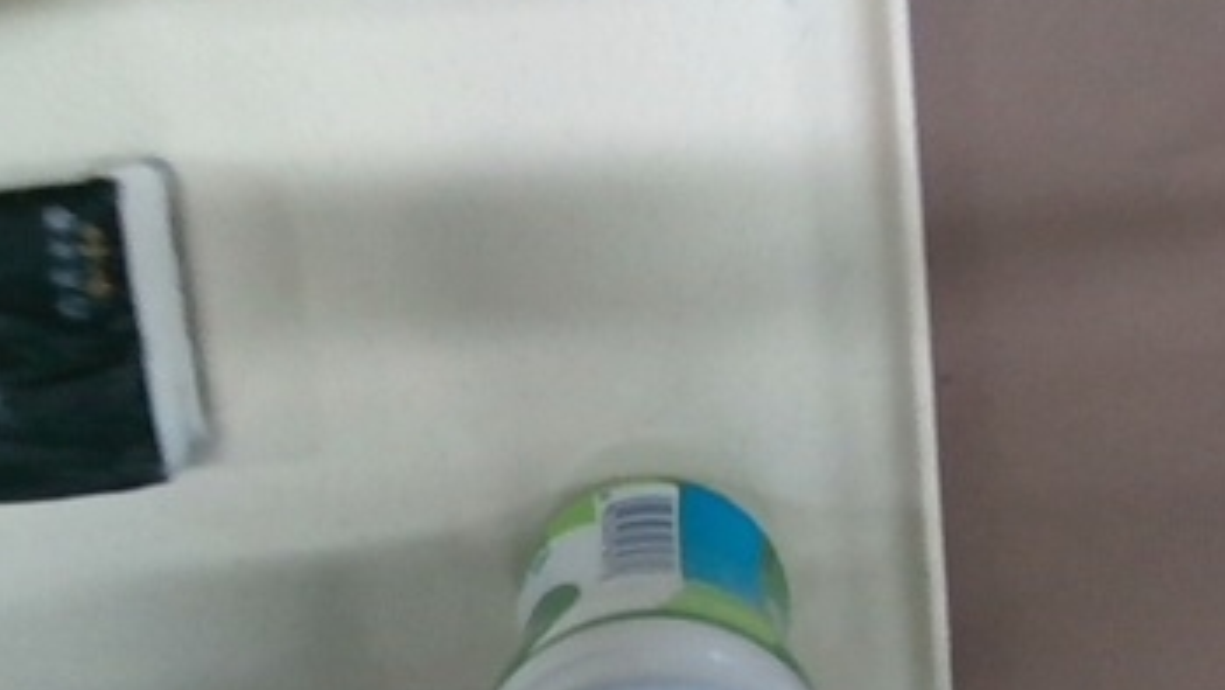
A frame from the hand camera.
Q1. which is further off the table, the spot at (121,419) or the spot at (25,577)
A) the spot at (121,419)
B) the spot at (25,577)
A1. A

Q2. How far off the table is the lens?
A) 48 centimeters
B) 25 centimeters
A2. B

